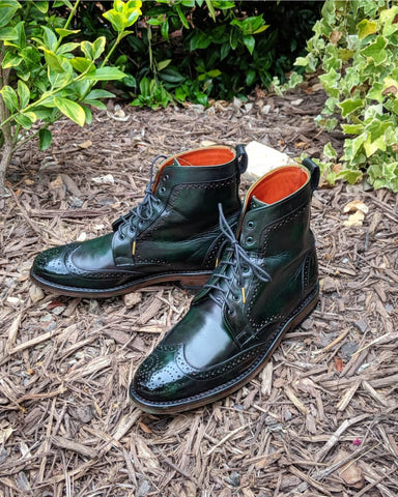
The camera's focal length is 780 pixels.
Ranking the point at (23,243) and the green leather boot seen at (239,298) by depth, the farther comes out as the point at (23,243).
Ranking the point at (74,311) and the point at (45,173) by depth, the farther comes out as the point at (45,173).
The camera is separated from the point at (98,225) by 0.992 meters.
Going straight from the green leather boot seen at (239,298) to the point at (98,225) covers 0.292 meters.
